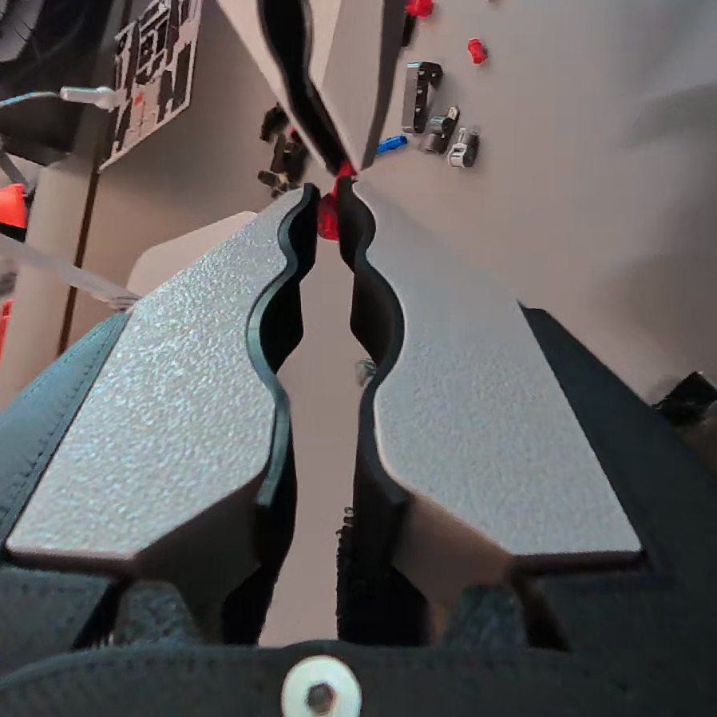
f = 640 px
1. How far does pixel (155, 505) lie from the point of view of this shot? Measure in meters.
0.070 metres
2. What depth would a depth sensor at the camera report for pixel (59, 638)? Measure in meters.
0.060 metres
3. Depth estimate for pixel (61, 338), please. Measure in meters.
0.541 metres
4. Let me know the depth of pixel (75, 271). Measure in meters.
0.360 metres
5. Find the depth of pixel (471, 29). Measure in meters.
0.267 metres
6. What's the camera depth reading for pixel (665, 413)? Measure in meters.
0.170 metres
